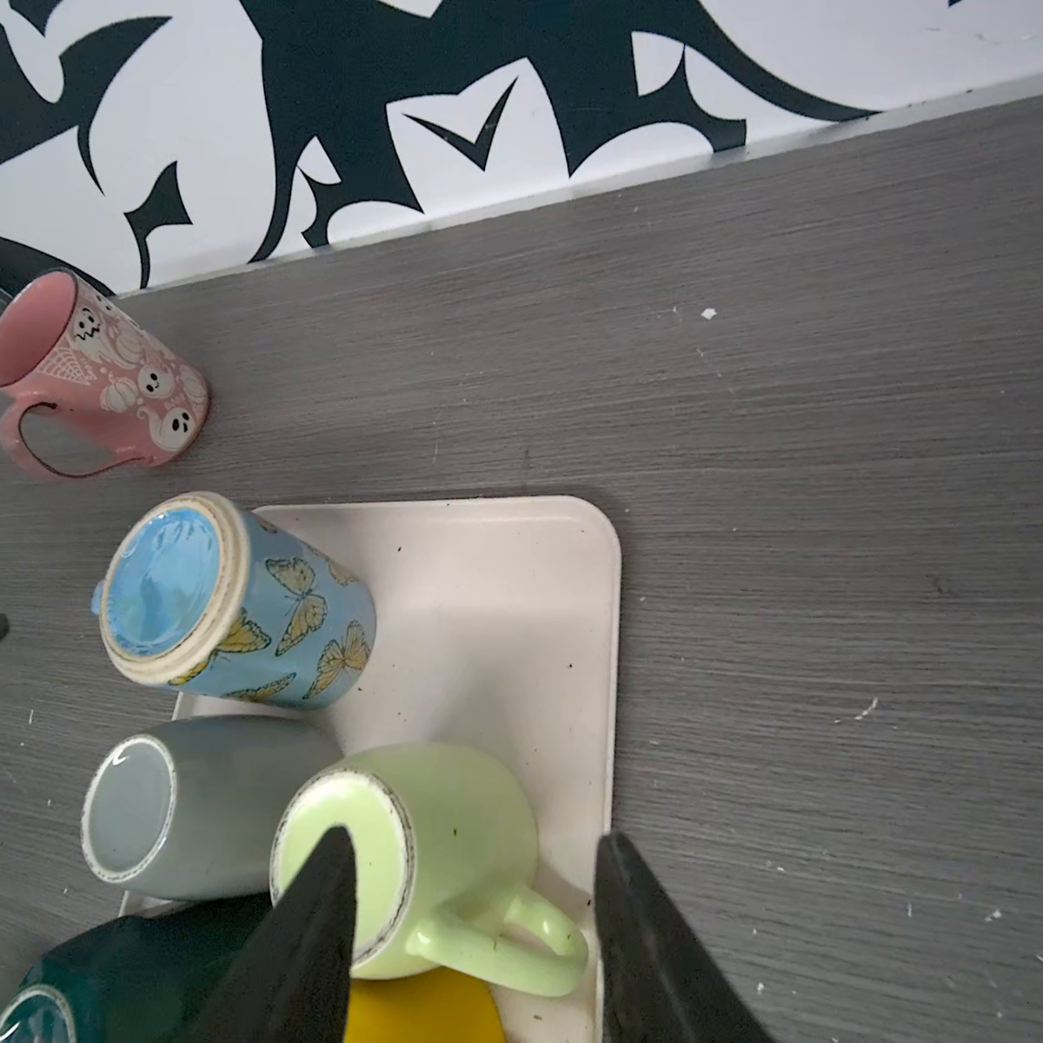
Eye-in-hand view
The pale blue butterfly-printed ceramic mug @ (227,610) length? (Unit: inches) 5.3
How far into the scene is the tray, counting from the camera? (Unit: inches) 13.0
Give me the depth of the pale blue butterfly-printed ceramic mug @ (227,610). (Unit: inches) 9.8
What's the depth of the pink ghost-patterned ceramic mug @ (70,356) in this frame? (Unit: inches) 14.7
